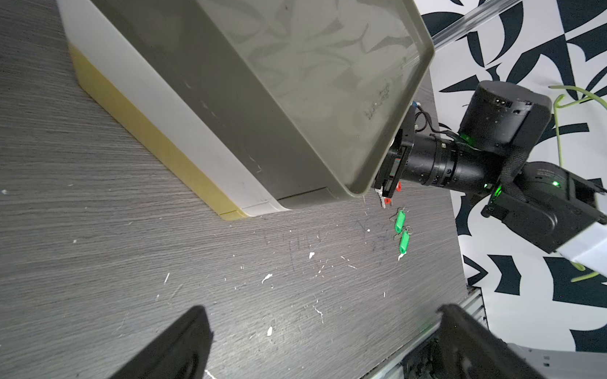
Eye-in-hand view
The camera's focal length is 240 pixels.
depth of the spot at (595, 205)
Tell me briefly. The camera depth at the spot at (595, 205) is 21.6 cm.
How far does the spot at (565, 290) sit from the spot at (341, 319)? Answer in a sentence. From the spot at (341, 319) to the spot at (565, 290) it is 59.3 cm.
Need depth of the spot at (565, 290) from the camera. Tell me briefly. The depth of the spot at (565, 290) is 54.9 cm.
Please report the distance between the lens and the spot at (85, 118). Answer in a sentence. The z-distance from the camera to the spot at (85, 118) is 24.4 cm.
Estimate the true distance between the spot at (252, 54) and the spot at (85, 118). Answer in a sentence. The direct distance between the spot at (252, 54) and the spot at (85, 118) works out to 22.3 cm.
